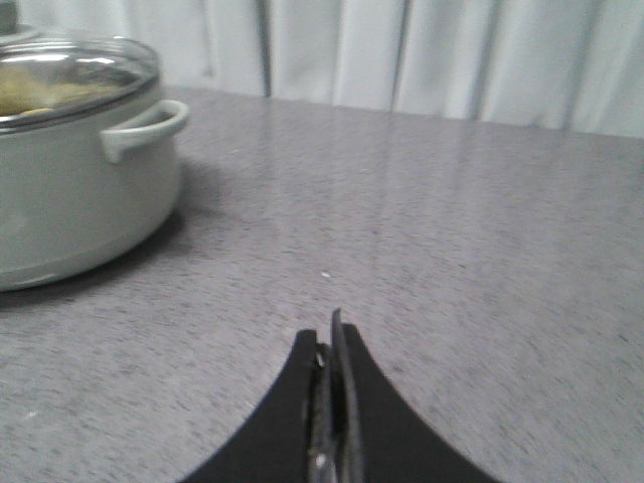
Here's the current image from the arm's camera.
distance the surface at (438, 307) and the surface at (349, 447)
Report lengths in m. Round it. Around 0.32 metres
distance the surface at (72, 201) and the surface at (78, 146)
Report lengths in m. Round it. Around 0.04 metres
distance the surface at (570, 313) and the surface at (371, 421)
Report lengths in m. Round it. Around 0.35 metres
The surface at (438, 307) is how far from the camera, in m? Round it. Around 0.38 metres
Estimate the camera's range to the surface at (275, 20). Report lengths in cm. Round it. Around 71 centimetres
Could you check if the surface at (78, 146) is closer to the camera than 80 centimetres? Yes
